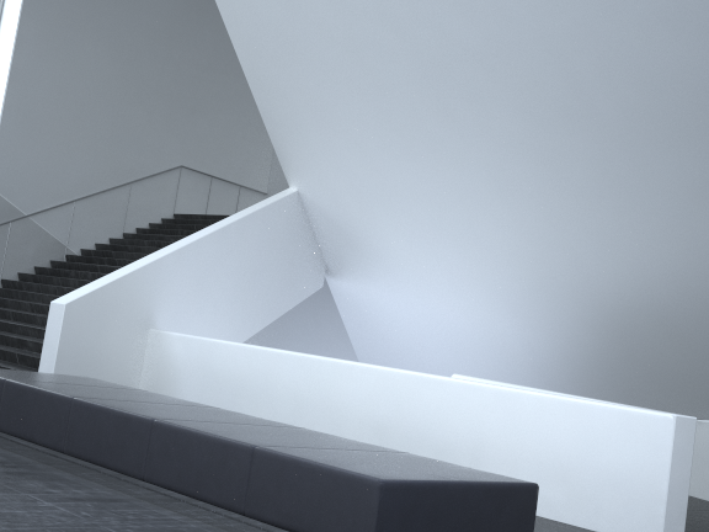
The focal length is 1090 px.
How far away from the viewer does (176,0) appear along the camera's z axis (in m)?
24.2

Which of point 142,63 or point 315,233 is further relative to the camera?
point 142,63

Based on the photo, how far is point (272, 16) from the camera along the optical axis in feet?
48.9

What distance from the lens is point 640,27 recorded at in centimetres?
975

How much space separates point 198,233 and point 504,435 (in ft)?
23.5

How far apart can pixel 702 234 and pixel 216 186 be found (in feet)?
53.7

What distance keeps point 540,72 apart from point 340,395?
4088 mm

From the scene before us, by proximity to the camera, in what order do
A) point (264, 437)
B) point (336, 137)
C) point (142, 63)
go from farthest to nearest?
1. point (142, 63)
2. point (336, 137)
3. point (264, 437)

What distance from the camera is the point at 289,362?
12.7 m

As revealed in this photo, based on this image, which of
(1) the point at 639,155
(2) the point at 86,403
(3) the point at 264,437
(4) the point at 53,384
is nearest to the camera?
(3) the point at 264,437

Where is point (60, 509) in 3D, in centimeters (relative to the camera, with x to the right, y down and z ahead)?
(-186, 154, 705)

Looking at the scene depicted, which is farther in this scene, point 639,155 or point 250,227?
point 250,227

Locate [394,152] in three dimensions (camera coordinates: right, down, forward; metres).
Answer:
(0.55, -1.57, 14.98)

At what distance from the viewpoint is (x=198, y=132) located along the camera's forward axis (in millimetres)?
25216

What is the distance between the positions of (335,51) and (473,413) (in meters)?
5.78

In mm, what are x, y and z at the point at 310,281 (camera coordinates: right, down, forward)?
(-772, 268, 19452)

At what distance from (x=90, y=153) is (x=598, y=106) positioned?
1388cm

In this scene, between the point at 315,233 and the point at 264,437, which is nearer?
the point at 264,437

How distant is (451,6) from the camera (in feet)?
38.3

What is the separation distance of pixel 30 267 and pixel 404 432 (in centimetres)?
1232

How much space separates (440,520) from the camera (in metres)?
6.50

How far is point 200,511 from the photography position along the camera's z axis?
7320 millimetres

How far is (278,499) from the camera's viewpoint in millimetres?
6735
